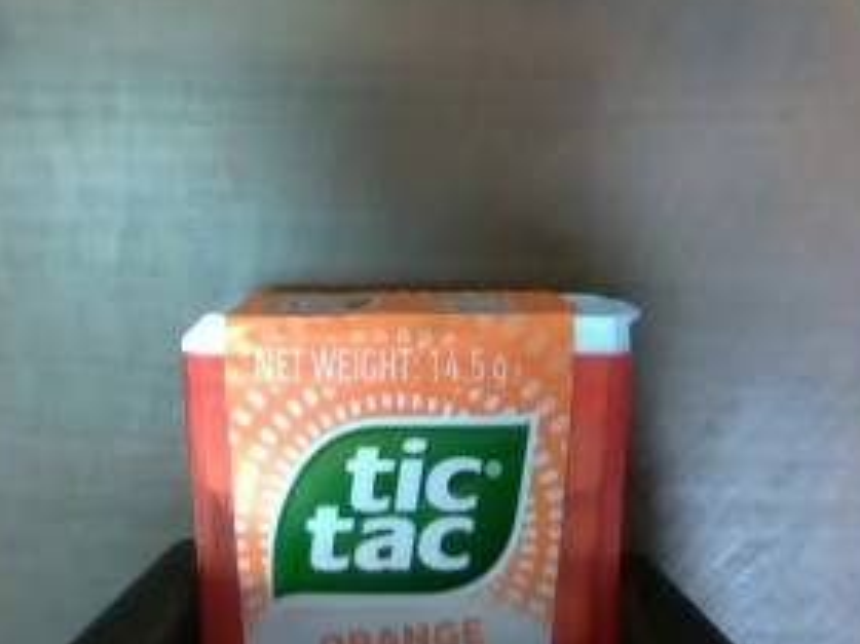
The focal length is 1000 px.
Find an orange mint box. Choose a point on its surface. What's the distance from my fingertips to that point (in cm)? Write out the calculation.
Where the fingertips would meet: at (391, 612), depth ≈ 9.6 cm
Orange mint box: at (405, 411), depth ≈ 8.0 cm
Ahead = object depth − fingertip depth = 8.0 − 9.6 = -1.6 cm
Right of the fingertips ≈ 0.1 cm
Down from the fingertips ≈ -2.2 cm
Straight-line distance = √(ahead² + right² + down²) = √((-1.6)² + 0.1² + (-2.2)²) = 2.7 cm
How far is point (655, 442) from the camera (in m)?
0.11
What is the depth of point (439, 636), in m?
0.08
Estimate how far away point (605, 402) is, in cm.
8.2
